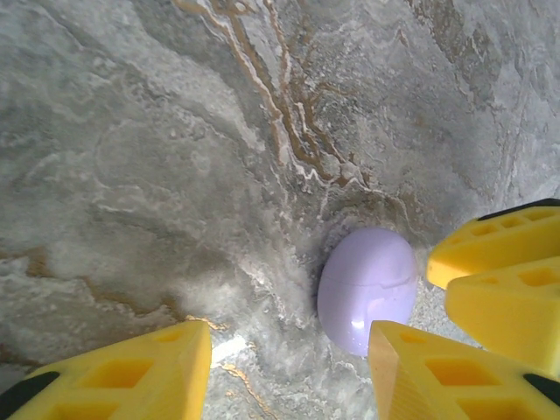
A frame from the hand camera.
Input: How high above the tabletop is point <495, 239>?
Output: 0.038 metres.
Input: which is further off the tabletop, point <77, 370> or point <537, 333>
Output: Point <537, 333>.
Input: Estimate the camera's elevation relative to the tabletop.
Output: 0.085 metres.
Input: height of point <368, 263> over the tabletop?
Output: 0.018 metres.
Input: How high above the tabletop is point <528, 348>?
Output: 0.061 metres.
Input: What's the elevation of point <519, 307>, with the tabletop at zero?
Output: 0.058 metres.
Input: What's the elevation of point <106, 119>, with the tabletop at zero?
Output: 0.000 metres.
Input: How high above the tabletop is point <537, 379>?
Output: 0.073 metres.
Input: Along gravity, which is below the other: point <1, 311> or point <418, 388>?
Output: Point <1, 311>.
